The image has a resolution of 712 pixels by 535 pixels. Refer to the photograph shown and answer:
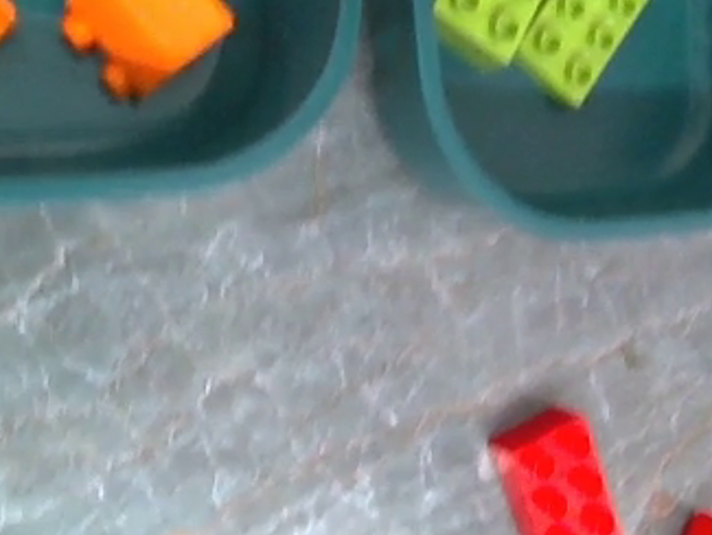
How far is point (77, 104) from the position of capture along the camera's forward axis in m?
0.256

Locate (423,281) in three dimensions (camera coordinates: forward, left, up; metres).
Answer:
(0.297, -0.024, -0.005)

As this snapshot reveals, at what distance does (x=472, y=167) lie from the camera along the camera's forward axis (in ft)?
0.749

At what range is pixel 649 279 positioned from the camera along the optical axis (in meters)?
0.330

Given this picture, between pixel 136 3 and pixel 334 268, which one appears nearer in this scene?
pixel 136 3

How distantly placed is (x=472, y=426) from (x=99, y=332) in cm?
13.1

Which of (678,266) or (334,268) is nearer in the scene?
(334,268)

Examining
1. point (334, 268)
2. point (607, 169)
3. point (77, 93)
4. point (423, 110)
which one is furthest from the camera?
point (607, 169)

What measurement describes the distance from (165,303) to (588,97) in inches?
6.58

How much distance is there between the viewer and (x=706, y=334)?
13.42 inches

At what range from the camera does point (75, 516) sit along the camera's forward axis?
26.2cm

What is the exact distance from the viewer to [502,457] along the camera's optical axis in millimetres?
301

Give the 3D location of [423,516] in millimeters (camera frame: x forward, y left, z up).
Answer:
(301, -24, -88)

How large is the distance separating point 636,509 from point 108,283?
8.58 inches

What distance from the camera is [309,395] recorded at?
0.285 meters

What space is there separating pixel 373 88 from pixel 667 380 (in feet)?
0.541

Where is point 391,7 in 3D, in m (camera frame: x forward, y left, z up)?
(0.237, -0.010, 0.070)

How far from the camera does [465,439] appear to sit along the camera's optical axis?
12.01 inches

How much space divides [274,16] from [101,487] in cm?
14.9

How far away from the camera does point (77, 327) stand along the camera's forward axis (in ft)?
0.855

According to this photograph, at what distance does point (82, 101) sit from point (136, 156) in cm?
2.1

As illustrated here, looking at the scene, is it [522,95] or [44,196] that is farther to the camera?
[522,95]

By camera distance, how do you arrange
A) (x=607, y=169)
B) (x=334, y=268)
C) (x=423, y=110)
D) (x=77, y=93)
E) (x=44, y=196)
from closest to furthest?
1. (x=44, y=196)
2. (x=423, y=110)
3. (x=77, y=93)
4. (x=334, y=268)
5. (x=607, y=169)
